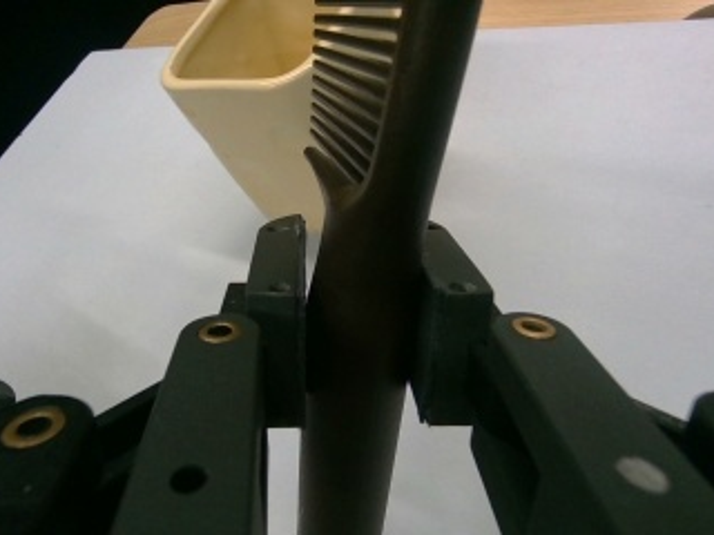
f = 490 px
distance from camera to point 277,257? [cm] It's 9.1 centimeters away.
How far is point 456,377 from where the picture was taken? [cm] Around 8.2 centimeters.
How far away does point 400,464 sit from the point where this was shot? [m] About 0.195 meters from the camera.
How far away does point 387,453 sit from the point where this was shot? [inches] Roughly 3.8 inches from the viewpoint.
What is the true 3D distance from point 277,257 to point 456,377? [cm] roughly 3.8 centimeters
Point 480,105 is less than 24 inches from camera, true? Yep.
